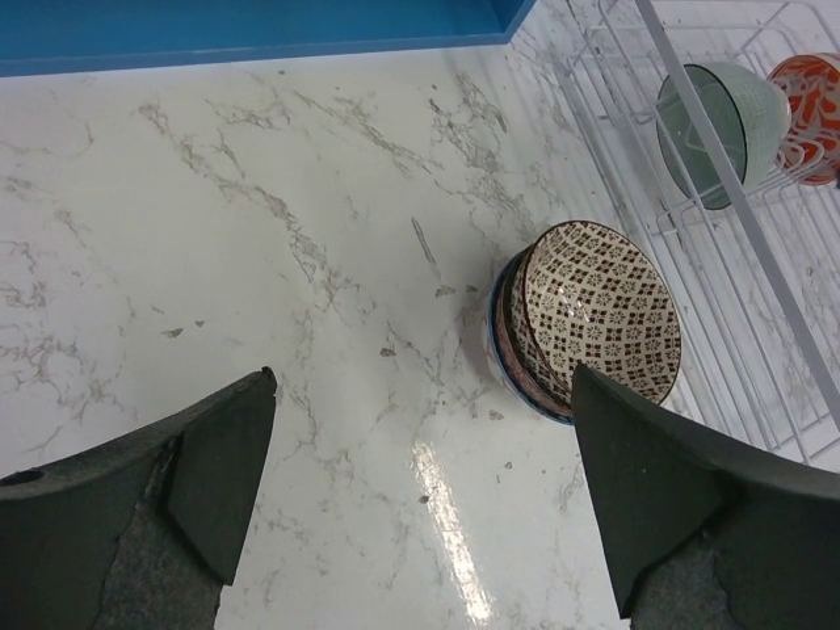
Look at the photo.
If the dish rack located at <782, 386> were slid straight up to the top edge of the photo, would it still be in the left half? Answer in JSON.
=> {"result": "no"}
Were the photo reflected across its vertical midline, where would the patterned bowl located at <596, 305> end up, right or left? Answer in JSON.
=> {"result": "left"}
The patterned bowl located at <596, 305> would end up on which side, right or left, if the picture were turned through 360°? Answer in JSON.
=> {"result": "right"}
